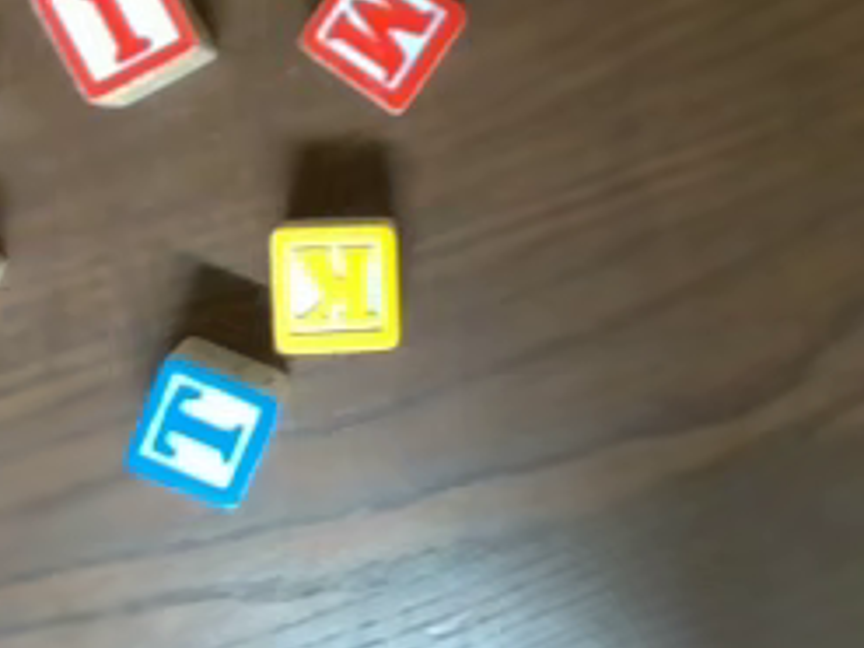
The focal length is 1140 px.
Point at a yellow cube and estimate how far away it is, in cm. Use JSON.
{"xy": [334, 257], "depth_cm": 27.4}
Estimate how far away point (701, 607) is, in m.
0.324
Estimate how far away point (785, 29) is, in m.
0.307
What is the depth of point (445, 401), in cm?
31.1
